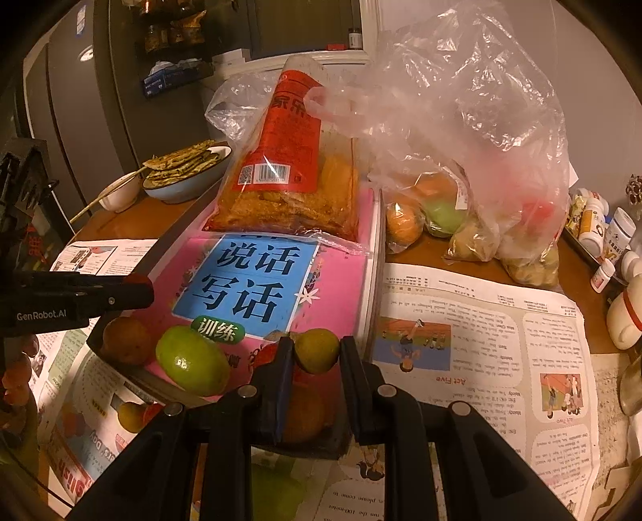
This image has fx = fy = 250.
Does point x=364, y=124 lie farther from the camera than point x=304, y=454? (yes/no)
Yes
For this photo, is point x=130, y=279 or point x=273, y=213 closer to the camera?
point x=130, y=279
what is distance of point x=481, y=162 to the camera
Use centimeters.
15.3
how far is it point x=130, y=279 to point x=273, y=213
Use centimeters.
14.7
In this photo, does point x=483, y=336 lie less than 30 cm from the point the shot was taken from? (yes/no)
Yes
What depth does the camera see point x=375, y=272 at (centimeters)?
20.2
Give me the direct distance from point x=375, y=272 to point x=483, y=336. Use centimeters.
10.9
